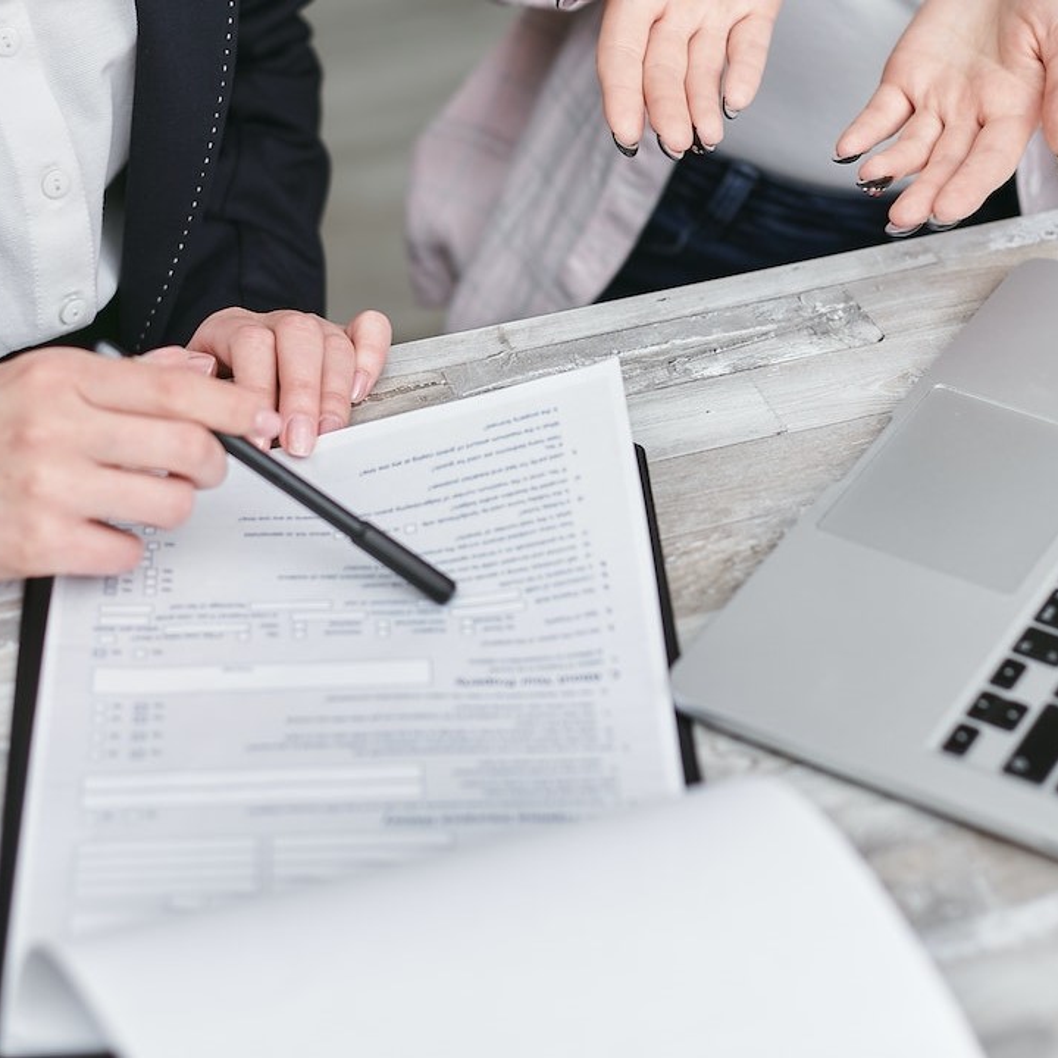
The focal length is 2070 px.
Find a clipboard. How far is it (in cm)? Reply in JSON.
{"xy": [27, 733], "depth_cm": 67.3}
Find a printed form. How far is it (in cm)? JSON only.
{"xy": [347, 676], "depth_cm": 68.7}
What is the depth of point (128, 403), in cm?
71.1
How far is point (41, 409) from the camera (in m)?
0.710
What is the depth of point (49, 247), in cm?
92.4
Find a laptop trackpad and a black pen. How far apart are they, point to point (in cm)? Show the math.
Laptop trackpad: pixel (969, 488), depth ≈ 74.5 cm
Black pen: pixel (343, 520), depth ≈ 71.7 cm
Offset in the image plane ≈ 22.3 cm
Depth offset = 74.5 - 71.7 = 2.8 cm
Distance = √(offset in the image plane² + depth offset²) = √(22.3² + 2.8²) = 22.5 cm
